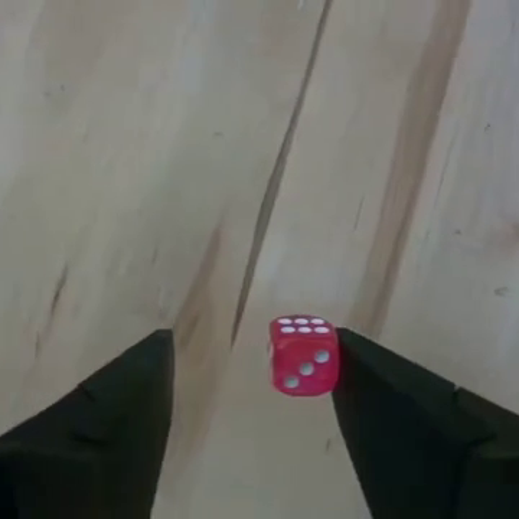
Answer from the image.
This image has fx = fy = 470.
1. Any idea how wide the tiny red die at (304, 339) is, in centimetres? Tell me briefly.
roughly 1.4 cm
